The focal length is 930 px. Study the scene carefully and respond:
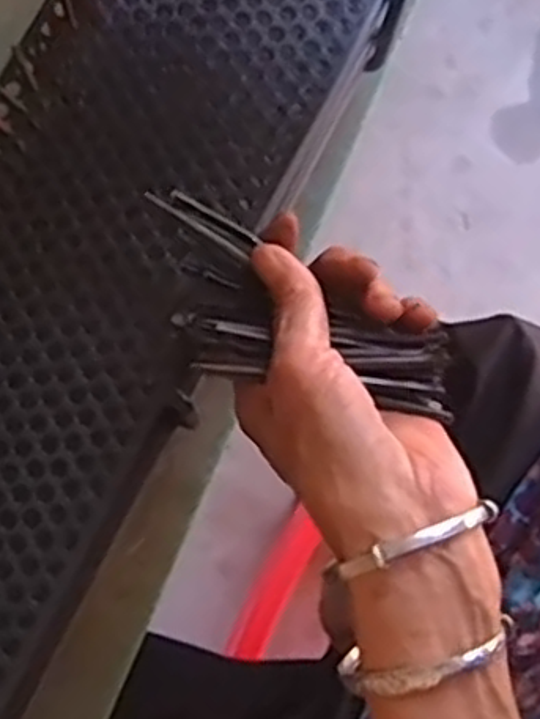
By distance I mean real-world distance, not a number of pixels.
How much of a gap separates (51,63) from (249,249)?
0.14 m

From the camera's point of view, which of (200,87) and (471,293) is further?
(471,293)

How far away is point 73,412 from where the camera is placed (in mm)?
395

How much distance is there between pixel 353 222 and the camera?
1.18m

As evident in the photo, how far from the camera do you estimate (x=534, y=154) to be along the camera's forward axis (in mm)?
1193

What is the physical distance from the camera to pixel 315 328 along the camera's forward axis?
1.144ft

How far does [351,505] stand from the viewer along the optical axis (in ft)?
1.04

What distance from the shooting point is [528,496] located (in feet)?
1.75

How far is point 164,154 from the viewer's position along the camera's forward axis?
1.355 ft

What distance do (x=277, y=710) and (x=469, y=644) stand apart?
23.1cm

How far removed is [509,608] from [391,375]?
0.612 ft

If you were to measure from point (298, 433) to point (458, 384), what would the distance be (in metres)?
0.25

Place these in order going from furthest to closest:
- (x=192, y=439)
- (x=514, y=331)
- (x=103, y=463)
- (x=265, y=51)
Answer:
(x=514, y=331)
(x=192, y=439)
(x=265, y=51)
(x=103, y=463)

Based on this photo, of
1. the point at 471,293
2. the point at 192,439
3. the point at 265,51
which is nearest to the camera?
the point at 265,51

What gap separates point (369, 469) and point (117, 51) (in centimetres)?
23.2

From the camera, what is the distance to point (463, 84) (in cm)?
117.3

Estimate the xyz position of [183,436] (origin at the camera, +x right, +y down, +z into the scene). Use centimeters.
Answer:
(-4.5, 3.9, 47.3)

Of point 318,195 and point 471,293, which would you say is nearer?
point 318,195

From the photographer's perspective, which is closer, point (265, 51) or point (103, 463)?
point (103, 463)

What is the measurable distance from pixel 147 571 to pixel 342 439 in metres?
0.18

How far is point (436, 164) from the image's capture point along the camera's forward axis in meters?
1.18

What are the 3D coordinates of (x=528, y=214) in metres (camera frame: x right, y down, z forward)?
(0.317, -0.182, 1.179)

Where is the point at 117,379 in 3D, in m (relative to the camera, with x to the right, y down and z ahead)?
(-0.066, 0.009, 0.397)
